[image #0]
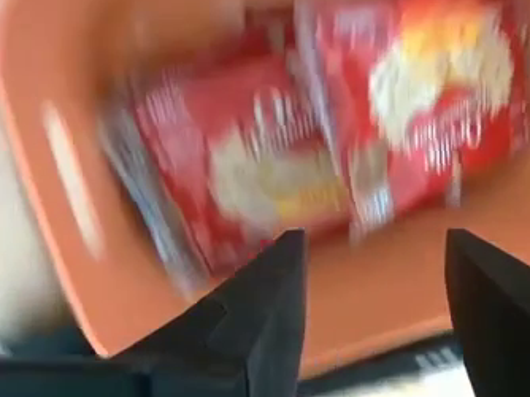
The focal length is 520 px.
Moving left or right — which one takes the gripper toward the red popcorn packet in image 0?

Right

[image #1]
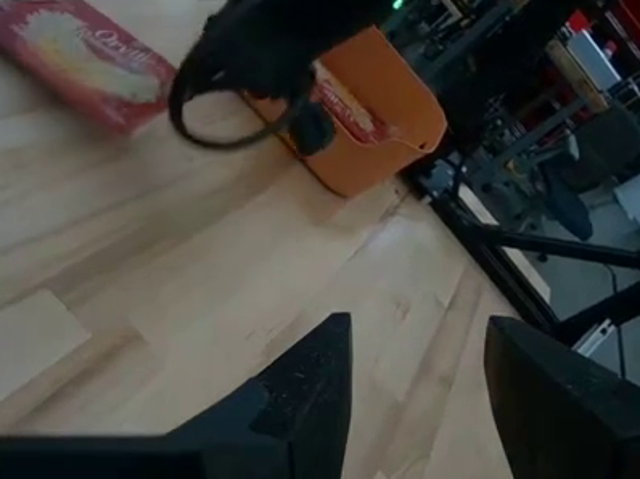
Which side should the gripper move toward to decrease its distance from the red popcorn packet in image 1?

Left

